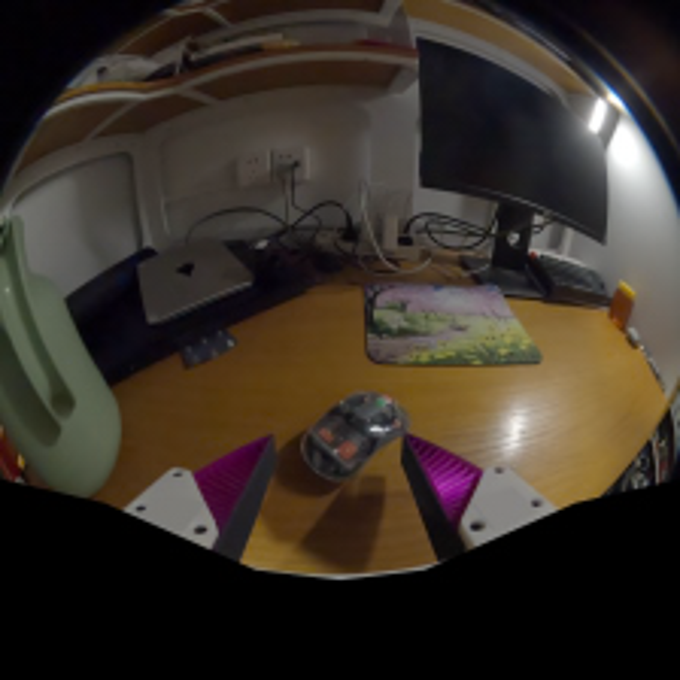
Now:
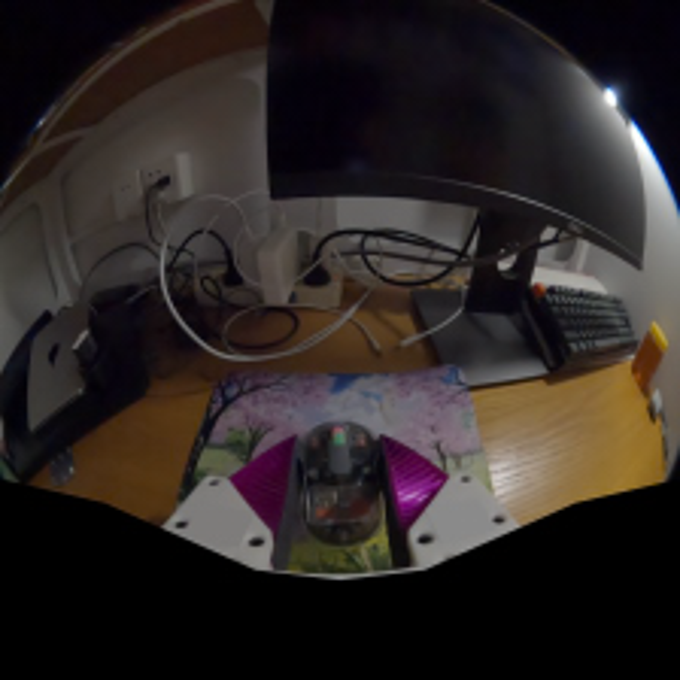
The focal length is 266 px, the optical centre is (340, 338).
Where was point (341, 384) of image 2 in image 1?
[437, 287]
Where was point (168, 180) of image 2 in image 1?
[298, 164]
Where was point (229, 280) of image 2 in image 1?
[347, 238]
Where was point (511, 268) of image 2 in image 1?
[516, 243]
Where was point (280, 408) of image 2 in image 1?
[410, 294]
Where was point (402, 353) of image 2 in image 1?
[462, 279]
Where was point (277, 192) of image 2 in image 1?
[425, 185]
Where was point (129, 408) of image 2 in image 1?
[294, 299]
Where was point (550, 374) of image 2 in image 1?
[546, 299]
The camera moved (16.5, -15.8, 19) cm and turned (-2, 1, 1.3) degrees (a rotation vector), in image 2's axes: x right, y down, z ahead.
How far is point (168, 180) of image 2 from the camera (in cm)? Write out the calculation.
In image 1: (298, 164)
Lens distortion: too large to triangulate
Depth ≈ 30.1 cm
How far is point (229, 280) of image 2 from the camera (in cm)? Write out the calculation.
In image 1: (347, 238)
Lens distortion: too large to triangulate
Depth ≈ 36.9 cm
